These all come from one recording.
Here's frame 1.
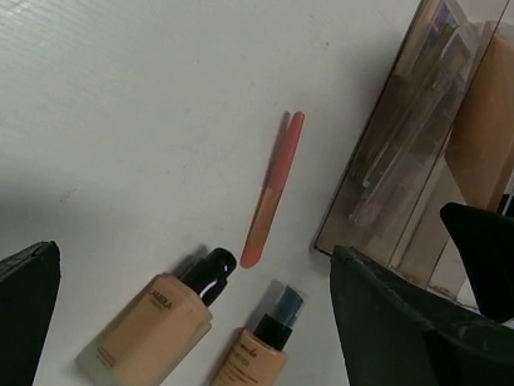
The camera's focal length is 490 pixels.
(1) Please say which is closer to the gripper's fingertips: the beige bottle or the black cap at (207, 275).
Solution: the black cap
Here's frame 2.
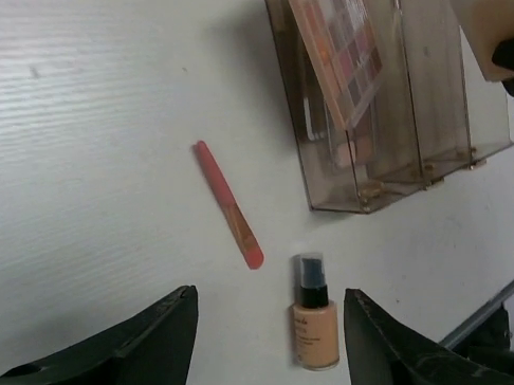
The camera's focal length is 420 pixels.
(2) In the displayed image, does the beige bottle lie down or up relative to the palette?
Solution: down
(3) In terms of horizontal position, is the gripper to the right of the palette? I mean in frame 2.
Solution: no
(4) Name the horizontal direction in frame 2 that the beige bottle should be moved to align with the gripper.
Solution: left
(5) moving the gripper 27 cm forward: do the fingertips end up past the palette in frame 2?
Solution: yes
